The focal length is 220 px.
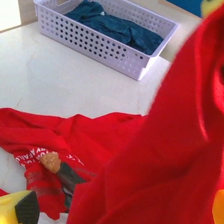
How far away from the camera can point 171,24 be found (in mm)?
674

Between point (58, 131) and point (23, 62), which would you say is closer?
point (58, 131)

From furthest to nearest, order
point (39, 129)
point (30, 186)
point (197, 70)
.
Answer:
point (39, 129) > point (30, 186) > point (197, 70)

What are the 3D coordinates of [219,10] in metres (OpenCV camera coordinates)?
(0.031, -0.030, 0.064)

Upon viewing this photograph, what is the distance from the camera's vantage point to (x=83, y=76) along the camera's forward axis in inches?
21.14

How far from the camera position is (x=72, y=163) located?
0.31 metres

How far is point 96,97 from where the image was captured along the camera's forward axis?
49.6 centimetres

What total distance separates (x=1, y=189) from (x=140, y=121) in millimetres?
262

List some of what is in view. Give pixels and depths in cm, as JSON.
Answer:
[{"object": "basket", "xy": [105, 46], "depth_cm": 54.6}]

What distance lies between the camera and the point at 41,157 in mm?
320

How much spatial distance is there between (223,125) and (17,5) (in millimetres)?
652

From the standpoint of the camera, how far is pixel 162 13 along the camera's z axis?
68.4 cm

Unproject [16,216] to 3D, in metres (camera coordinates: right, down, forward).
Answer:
(-0.034, 0.037, 0.078)

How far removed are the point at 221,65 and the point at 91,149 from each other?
0.32m

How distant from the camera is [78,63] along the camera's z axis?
566 millimetres

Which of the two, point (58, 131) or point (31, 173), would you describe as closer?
point (31, 173)

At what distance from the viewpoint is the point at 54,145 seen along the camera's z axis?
0.34 m

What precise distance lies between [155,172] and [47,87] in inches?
17.00
